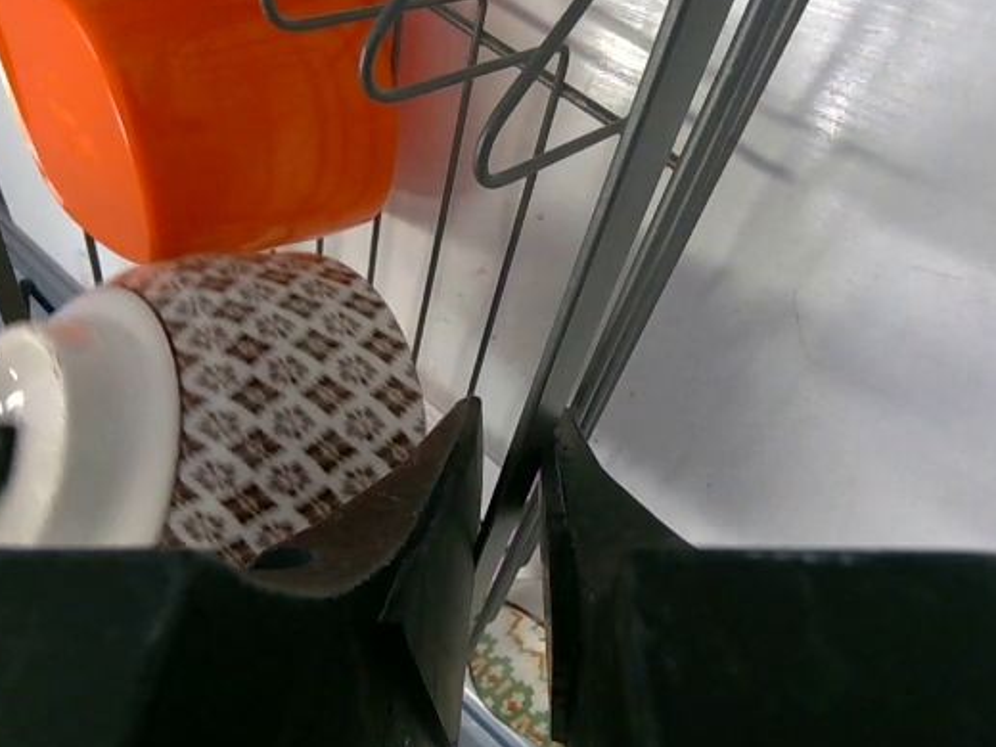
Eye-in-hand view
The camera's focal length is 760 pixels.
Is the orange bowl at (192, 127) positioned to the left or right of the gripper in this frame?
left
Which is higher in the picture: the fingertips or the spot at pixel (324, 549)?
the fingertips
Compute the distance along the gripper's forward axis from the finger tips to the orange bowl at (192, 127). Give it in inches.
3.2 in
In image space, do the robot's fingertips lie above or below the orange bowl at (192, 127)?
below
